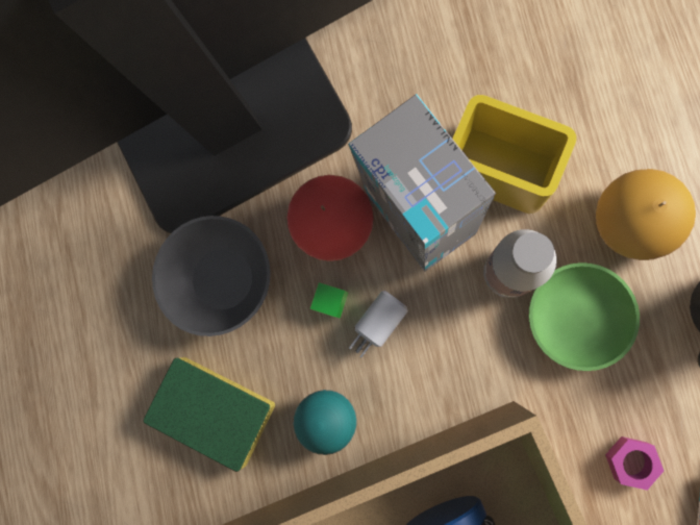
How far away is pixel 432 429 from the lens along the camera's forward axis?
22.56 inches

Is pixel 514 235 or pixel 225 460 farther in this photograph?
pixel 225 460

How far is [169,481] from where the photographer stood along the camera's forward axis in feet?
1.96

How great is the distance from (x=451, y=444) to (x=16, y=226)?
48.9 centimetres

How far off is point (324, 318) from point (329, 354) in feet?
0.12

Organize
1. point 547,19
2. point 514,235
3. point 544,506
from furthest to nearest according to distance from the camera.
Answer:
1. point 547,19
2. point 544,506
3. point 514,235

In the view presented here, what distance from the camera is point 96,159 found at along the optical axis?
25.54 inches

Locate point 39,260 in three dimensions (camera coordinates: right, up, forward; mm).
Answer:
(-317, 2, 642)

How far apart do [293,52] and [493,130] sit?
8.51 inches

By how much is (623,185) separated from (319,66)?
31.2 centimetres

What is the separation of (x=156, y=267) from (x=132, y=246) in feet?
0.20

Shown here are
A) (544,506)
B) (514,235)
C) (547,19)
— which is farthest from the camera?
(547,19)

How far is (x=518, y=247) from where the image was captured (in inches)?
18.00

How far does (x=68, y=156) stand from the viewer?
54.9 centimetres

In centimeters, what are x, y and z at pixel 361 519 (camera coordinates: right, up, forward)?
(1.1, -23.5, 56.7)

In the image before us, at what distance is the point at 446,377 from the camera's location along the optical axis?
1.895ft

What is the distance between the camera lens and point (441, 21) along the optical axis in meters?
0.62

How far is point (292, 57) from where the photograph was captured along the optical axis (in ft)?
2.06

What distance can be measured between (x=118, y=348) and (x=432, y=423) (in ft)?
1.04

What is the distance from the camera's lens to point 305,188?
0.55 meters

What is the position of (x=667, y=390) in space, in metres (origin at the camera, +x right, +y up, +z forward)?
(0.287, -0.116, 0.553)

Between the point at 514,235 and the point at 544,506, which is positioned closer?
the point at 514,235

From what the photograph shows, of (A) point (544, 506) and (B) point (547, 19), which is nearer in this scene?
(A) point (544, 506)
